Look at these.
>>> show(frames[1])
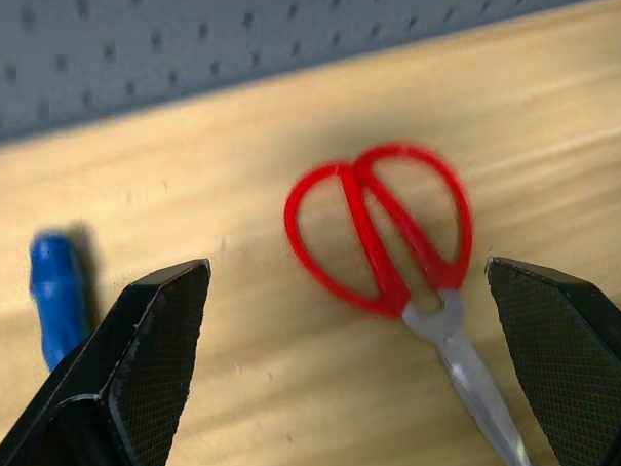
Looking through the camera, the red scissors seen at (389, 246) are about 0.199 m away.
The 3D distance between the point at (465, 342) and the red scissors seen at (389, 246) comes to 0.056 m.
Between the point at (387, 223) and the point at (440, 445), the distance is 0.102 m.
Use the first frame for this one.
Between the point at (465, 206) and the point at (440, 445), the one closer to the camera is the point at (440, 445).
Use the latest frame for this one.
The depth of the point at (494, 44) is 0.259 m.
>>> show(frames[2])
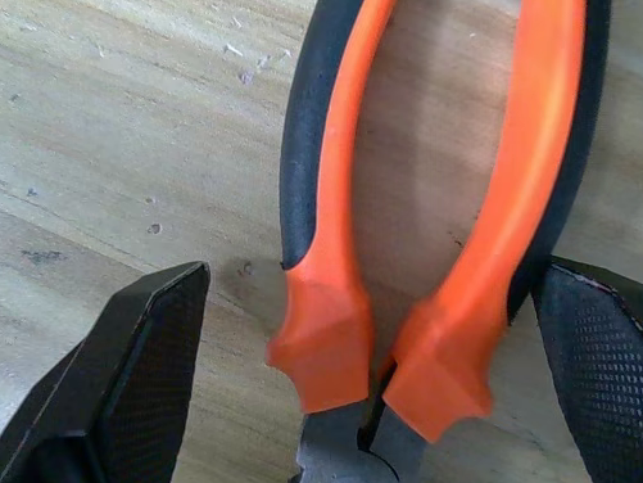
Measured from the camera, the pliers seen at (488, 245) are 0.089 m away.
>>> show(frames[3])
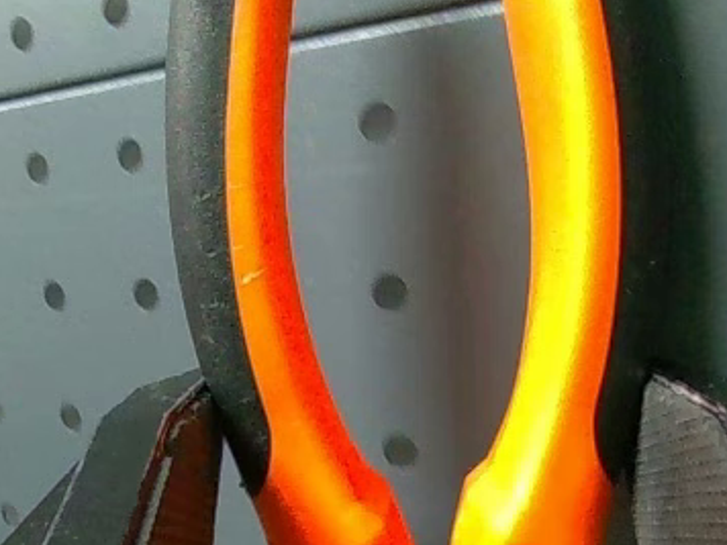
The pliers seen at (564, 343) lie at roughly 0.082 m from the camera.
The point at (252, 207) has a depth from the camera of 0.082 m.
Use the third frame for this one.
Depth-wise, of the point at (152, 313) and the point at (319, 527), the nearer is the point at (319, 527).
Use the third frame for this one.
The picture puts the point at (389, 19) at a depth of 0.113 m.
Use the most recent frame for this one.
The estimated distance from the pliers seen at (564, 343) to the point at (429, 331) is 0.034 m.
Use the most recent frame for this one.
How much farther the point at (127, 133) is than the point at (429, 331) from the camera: 0.022 m.
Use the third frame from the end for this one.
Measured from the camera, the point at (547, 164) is 0.215 m away.
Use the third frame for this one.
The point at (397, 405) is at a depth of 0.119 m.
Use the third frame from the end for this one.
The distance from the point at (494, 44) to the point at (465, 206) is 0.129 m.
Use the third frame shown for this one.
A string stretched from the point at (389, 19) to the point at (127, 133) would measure 0.051 m.
